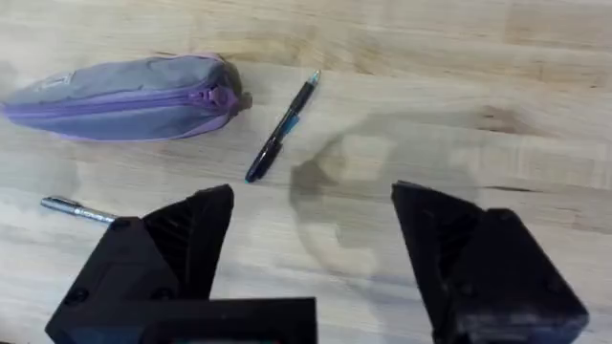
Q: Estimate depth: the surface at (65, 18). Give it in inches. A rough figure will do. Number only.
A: 16
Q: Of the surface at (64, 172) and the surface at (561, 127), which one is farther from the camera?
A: surface at (64, 172)
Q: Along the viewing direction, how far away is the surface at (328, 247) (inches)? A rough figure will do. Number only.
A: 15
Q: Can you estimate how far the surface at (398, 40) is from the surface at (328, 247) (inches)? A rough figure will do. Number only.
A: 9
